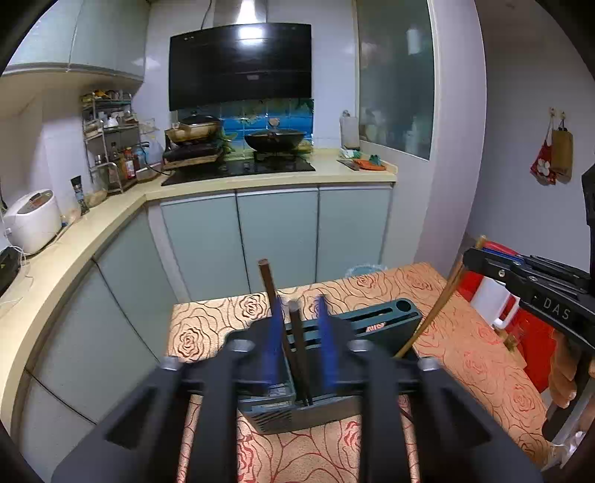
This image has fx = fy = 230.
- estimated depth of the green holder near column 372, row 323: 0.220 meters
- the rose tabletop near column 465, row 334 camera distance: 0.358 meters
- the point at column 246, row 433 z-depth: 0.237 meters
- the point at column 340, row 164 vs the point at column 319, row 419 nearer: the point at column 319, row 419
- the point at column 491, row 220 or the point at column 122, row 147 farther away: the point at column 491, row 220
